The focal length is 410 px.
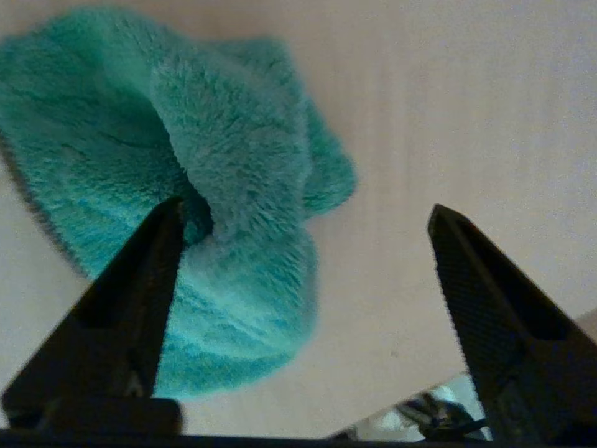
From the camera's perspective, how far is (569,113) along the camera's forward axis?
0.308m

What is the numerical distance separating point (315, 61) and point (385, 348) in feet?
0.568

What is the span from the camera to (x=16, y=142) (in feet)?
0.485

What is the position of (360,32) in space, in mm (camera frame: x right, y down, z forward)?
(33, -103, 222)

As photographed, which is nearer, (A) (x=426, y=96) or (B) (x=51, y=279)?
(B) (x=51, y=279)

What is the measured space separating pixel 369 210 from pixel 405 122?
56 millimetres

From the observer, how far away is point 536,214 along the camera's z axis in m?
0.304

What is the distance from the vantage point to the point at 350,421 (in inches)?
9.88

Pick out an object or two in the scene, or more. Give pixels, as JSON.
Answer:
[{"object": "bunched cloth", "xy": [170, 187]}]

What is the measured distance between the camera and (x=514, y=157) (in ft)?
0.939

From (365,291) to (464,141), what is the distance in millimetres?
115

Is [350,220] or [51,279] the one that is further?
[350,220]

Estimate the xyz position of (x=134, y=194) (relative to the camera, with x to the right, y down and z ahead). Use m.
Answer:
(-0.066, -0.012, 0.159)

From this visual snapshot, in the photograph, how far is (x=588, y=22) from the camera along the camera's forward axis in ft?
0.998

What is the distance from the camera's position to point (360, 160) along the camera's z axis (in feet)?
0.755

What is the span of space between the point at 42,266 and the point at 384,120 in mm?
188

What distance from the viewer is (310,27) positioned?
208 mm

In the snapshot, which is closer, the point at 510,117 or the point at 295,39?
the point at 295,39
